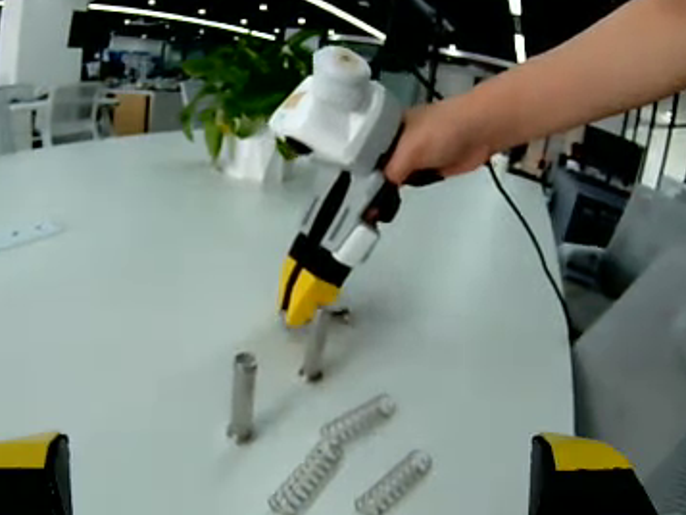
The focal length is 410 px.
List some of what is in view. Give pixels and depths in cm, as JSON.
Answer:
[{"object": "pins", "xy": [243, 396], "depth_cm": 19.9}]

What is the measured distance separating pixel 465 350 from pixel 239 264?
0.247 m

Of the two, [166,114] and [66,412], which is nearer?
[66,412]

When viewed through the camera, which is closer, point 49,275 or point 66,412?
point 66,412

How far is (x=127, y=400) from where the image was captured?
0.217 meters

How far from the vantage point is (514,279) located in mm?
537

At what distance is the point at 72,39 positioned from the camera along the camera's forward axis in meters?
2.817

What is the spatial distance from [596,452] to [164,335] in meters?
0.289

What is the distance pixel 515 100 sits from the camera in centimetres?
25.8

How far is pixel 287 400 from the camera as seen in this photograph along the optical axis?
254 mm

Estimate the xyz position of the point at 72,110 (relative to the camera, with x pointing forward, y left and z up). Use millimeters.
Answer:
(2464, 2028, 1158)

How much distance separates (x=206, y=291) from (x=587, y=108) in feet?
1.164

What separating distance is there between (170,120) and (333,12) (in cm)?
319.0

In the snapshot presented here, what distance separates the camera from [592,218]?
2425 millimetres

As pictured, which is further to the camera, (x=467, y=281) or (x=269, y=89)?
(x=269, y=89)

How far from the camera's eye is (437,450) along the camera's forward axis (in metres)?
0.236

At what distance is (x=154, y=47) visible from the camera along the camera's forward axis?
5.497 meters

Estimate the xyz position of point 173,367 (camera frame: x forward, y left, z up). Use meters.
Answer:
(0.257, 0.116, -0.077)
